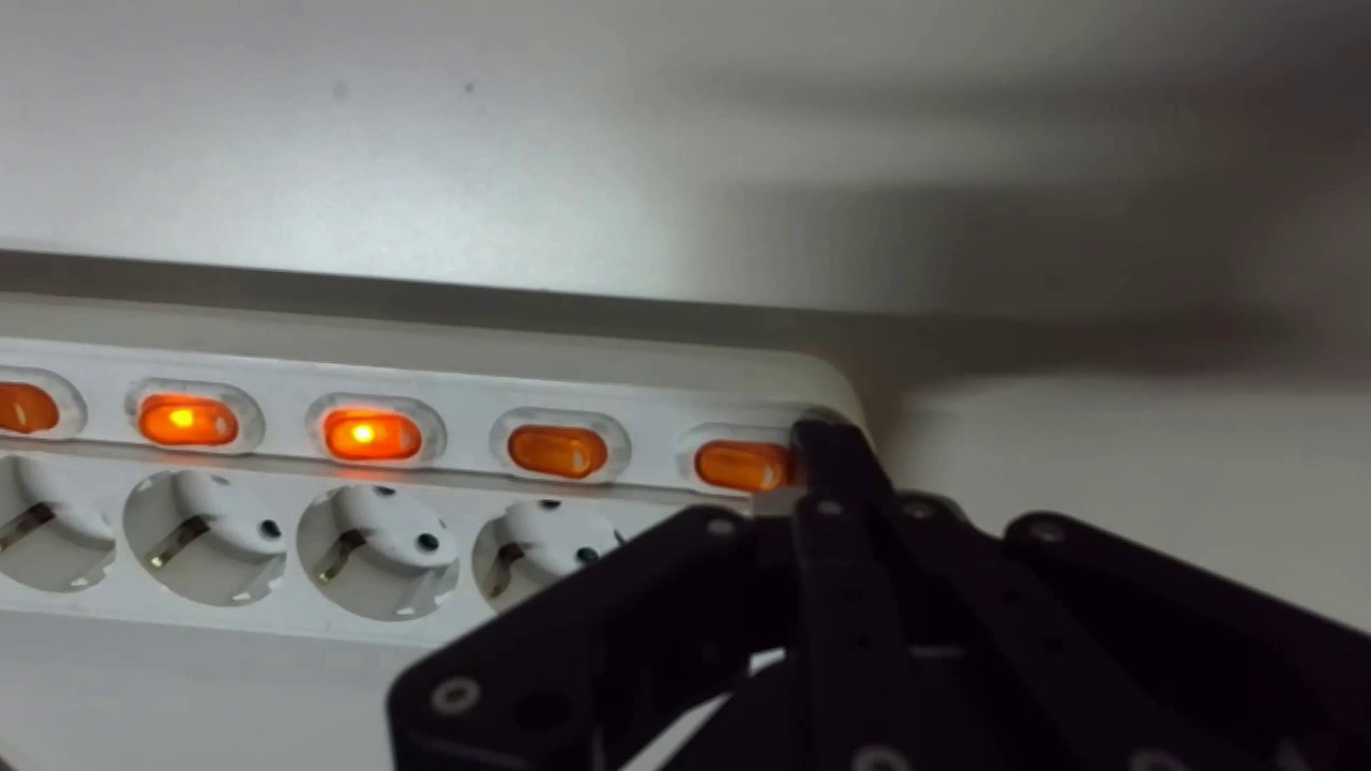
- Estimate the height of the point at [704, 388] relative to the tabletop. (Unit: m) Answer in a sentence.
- Relative to the tabletop, the height of the point at [704, 388] is 0.033 m.
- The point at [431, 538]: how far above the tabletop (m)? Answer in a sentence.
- Relative to the tabletop, the height of the point at [431, 538] is 0.017 m.
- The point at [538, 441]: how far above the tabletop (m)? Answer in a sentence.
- Relative to the tabletop, the height of the point at [538, 441] is 0.036 m.
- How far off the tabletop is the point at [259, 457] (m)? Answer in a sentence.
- Relative to the tabletop, the height of the point at [259, 457] is 0.032 m.
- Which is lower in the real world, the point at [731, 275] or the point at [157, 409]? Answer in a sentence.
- Of the point at [731, 275] and the point at [157, 409], the point at [731, 275] is lower.
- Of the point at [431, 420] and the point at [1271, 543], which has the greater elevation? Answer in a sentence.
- Of the point at [431, 420] and the point at [1271, 543], the point at [431, 420] is higher.
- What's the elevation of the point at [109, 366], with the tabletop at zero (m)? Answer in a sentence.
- The point at [109, 366] is 0.031 m above the tabletop.
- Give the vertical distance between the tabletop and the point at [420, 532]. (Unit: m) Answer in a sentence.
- The point at [420, 532] is 0.021 m above the tabletop.
